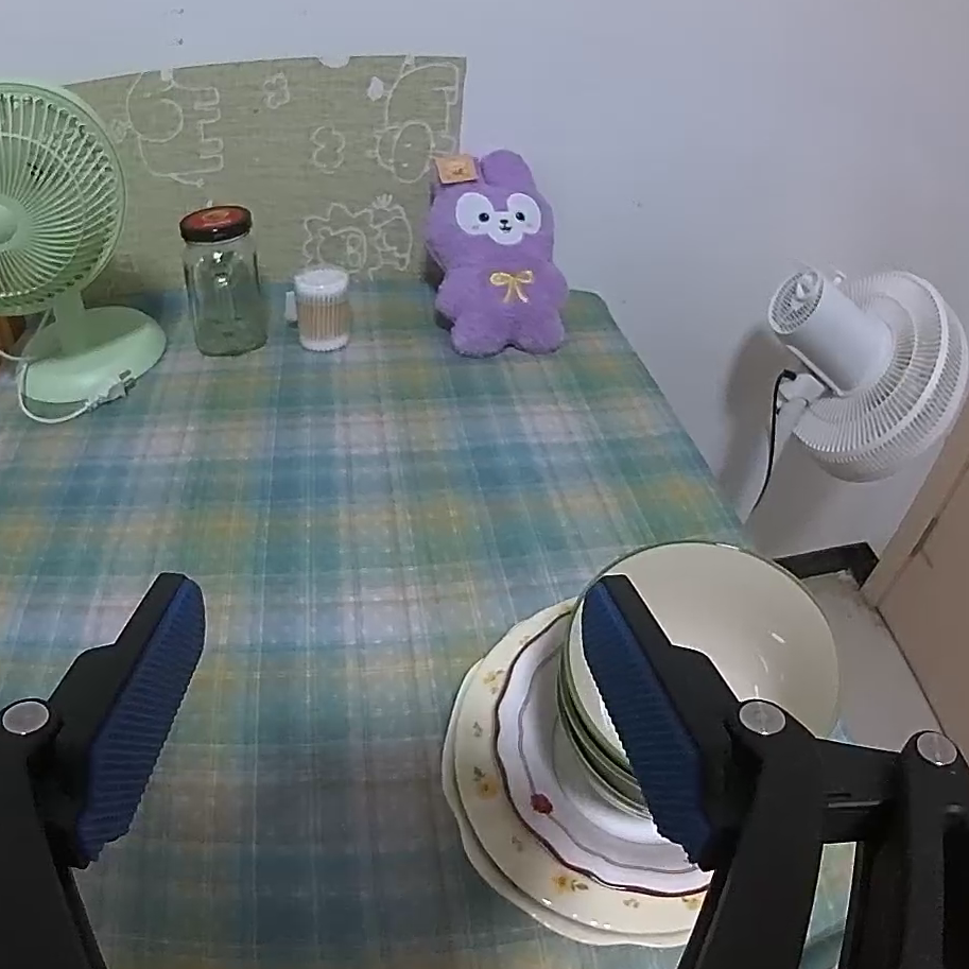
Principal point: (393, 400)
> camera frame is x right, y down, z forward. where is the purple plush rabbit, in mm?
112, -152, 635
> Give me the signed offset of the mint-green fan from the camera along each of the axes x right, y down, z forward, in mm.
-301, -156, 444
